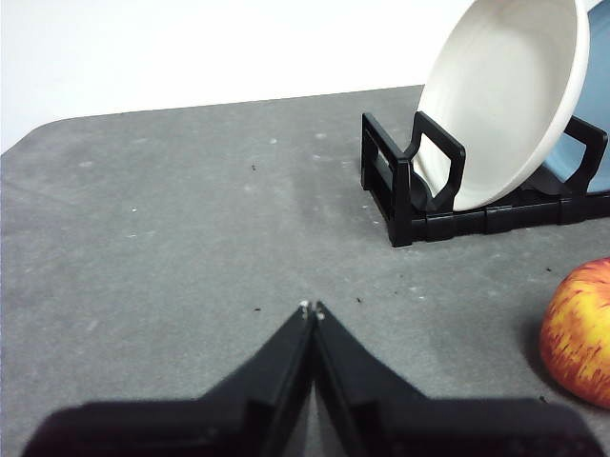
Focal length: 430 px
Please tell me whether pixel (313, 89) or pixel (437, 188) is farther from the camera.
pixel (313, 89)
So how far is pixel (294, 106) from pixel (437, 188)?
around 37.8 cm
Guess how far pixel (474, 233) is from the lens.
around 37.7 cm
